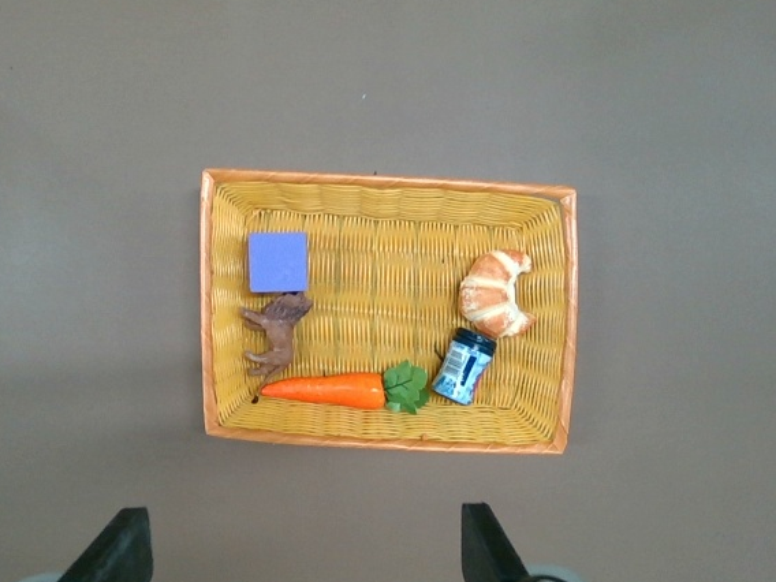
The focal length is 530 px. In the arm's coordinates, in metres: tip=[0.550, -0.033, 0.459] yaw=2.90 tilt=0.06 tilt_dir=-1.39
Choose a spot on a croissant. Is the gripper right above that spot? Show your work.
Croissant: at (487, 294)
Spot straight below the gripper: (339, 346)
Offset right in the image ≈ 0.161 m
Offset up in the image ≈ 0.059 m
Image right, in the arm's axes = (cos(yaw), sin(yaw)) = (cos(2.90), sin(2.90)) = (-0.971, 0.239)
Image up, in the arm's axes = (-sin(yaw), cos(yaw)) = (-0.239, -0.971)
Move = offset right × image right + offset up × image up = 0.161 × (-0.971, 0.239) + 0.059 × (-0.239, -0.971) = (-0.170, -0.019) m
New position = tip + move = (0.550, -0.033) + (-0.170, -0.019) = (0.380, -0.052) m
Distance to move = √((-0.170)² + (-0.019)²) = 0.171 m
Lined up (within 0.02 m)? 0.171 ≥ 0.02, so no
